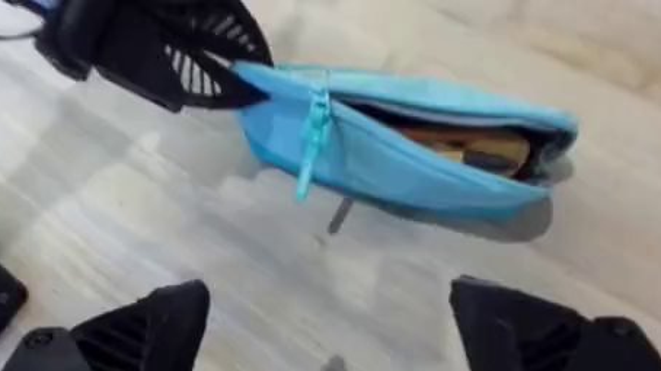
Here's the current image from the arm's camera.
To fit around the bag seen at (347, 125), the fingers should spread 8 centimetres.
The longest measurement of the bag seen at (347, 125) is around 22 centimetres.
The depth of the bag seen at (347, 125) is 33 centimetres.
